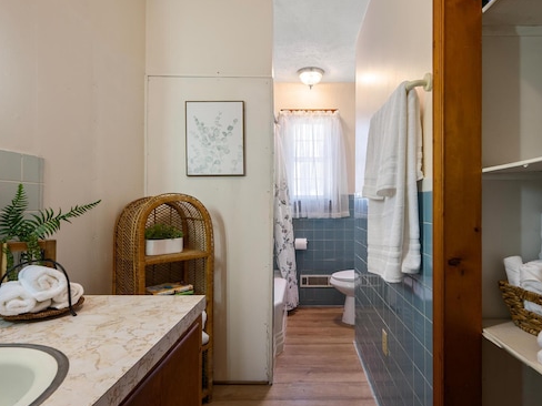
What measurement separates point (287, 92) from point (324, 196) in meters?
1.23

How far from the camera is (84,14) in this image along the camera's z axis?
4.85 feet

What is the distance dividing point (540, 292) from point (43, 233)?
56.4 inches

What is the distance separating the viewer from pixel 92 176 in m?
1.53

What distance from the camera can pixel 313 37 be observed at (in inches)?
93.7

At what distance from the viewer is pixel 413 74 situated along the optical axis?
1138 millimetres

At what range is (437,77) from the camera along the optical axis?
0.89m

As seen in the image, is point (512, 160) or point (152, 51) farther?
point (152, 51)

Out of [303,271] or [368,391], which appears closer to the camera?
[368,391]

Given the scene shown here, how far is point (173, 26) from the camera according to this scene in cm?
201

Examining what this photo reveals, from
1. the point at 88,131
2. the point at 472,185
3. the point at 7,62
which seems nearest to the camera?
the point at 472,185

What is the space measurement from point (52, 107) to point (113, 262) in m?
0.80

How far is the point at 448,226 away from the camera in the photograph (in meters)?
0.86

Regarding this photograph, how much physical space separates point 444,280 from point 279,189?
6.79ft

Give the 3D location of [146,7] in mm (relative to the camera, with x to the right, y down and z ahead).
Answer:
(-766, -1228, 2023)

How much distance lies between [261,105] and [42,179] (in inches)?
46.7

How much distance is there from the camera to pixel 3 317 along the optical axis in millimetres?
849

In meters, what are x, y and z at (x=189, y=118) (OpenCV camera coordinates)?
(-0.50, -0.53, 1.98)

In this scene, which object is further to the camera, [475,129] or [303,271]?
[303,271]

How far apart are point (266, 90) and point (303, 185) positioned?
59.5 inches

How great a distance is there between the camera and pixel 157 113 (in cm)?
201

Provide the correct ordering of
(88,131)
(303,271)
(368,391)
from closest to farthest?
(88,131) < (368,391) < (303,271)

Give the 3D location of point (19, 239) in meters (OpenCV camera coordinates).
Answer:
(-0.76, 0.11, 1.02)
